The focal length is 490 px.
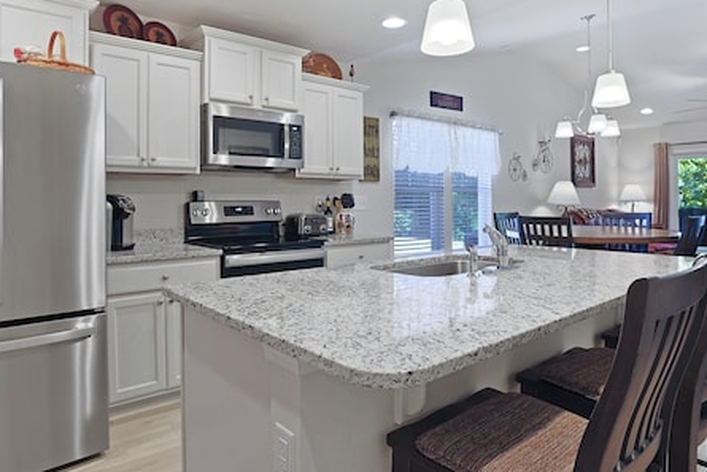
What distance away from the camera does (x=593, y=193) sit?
7.95 metres

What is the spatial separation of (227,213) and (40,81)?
5.53 feet

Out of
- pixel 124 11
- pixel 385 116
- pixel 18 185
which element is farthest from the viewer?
pixel 385 116

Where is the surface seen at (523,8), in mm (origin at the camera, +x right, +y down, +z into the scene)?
(1457, -1959, 4189)

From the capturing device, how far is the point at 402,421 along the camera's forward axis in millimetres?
1254

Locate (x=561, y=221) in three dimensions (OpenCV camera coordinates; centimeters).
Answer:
(151, -11, 368)

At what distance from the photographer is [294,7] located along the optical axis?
3.08m

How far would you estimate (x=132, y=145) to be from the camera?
2.90 metres

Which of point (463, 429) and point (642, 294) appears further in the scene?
point (463, 429)

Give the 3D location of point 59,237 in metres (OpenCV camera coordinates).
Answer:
(-1.26, 0.00, 2.06)

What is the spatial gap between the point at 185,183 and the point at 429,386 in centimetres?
260

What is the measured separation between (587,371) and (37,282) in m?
2.08

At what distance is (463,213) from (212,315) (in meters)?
4.59

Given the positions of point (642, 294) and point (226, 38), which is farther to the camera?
point (226, 38)

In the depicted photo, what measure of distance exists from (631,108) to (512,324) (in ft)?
25.8

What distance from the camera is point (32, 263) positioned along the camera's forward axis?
6.59 ft

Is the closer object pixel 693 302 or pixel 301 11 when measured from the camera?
pixel 693 302

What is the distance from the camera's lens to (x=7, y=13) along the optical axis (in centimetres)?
235

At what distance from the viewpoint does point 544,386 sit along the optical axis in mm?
1513

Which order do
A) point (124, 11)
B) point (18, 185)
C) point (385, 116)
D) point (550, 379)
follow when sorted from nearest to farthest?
point (550, 379), point (18, 185), point (124, 11), point (385, 116)

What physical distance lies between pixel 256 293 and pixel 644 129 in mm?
8666

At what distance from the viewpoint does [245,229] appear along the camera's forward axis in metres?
3.65

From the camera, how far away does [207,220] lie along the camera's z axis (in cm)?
343
